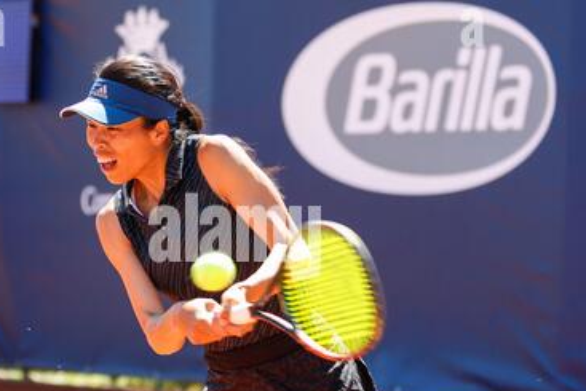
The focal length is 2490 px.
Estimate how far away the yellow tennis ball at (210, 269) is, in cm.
467.6
